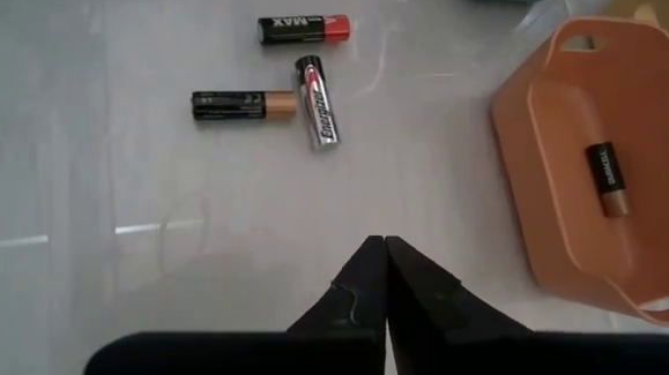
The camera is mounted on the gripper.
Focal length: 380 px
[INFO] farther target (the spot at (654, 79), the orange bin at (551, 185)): spot at (654, 79)
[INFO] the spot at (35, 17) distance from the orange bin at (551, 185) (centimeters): 25.3
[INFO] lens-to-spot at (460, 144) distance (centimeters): 22.1
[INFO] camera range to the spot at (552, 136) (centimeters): 23.9
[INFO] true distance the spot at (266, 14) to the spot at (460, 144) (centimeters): 13.2
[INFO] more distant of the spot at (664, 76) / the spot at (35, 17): spot at (664, 76)
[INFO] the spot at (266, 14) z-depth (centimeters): 20.5
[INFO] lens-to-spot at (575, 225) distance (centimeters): 22.6
